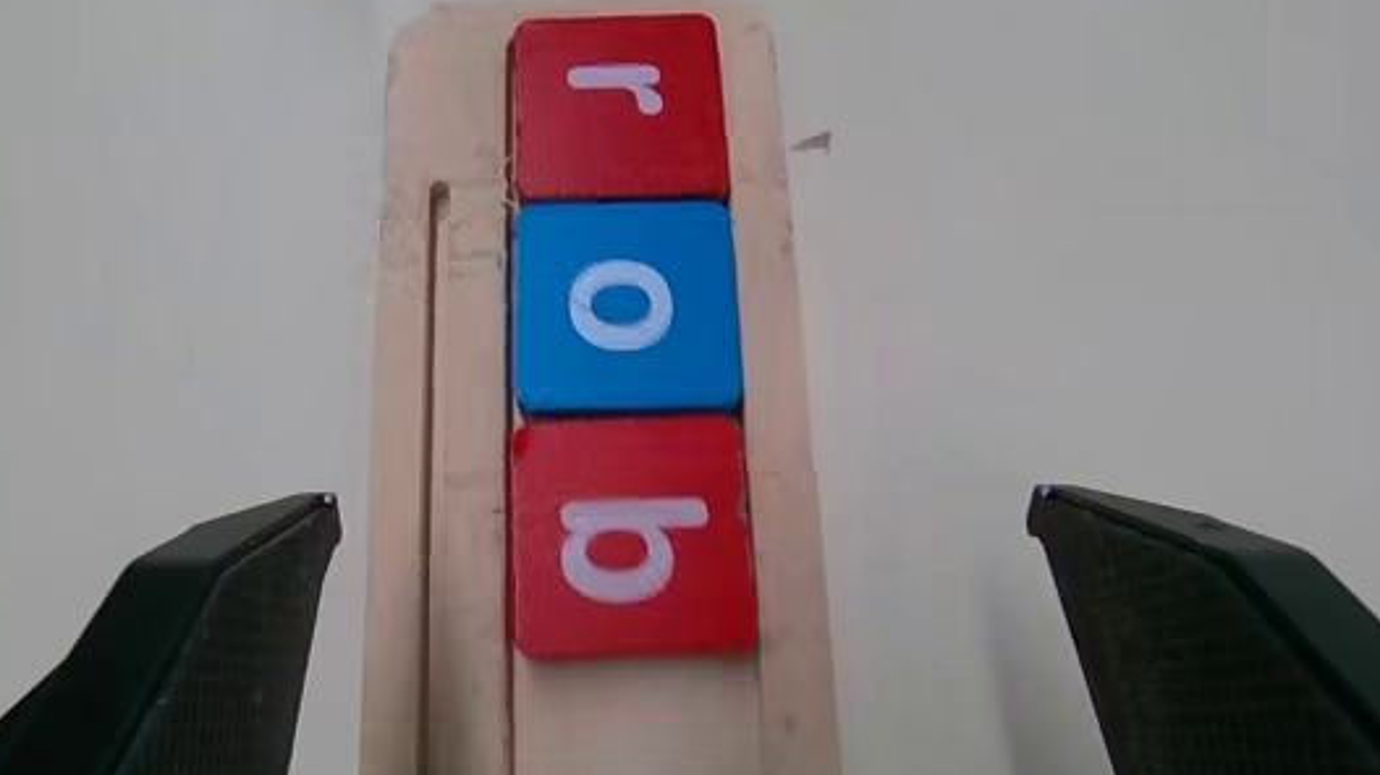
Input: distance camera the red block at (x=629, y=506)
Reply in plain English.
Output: 13.7 cm.
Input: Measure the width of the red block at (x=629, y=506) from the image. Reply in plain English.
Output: 3.1 cm
